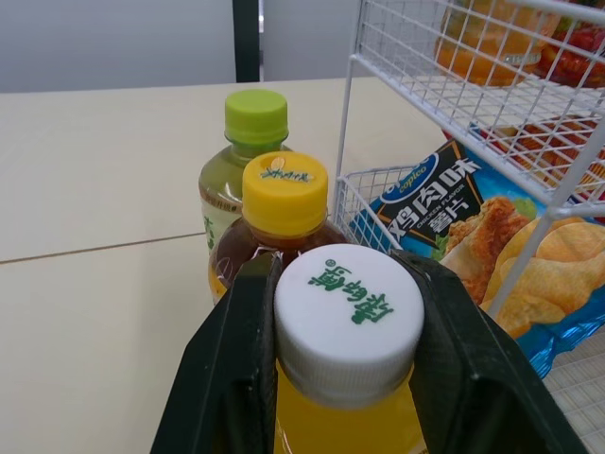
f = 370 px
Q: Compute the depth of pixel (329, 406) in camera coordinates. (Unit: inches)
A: 3.0 inches from the camera.
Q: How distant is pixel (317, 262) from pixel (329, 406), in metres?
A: It comes to 0.030 metres.
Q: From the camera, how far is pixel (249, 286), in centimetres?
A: The camera is 7.7 centimetres from pixel (249, 286).
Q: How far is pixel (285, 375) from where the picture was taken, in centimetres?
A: The depth is 8.4 centimetres.
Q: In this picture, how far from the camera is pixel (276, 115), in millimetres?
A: Depth: 156 millimetres.
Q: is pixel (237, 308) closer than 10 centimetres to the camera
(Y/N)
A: Y.
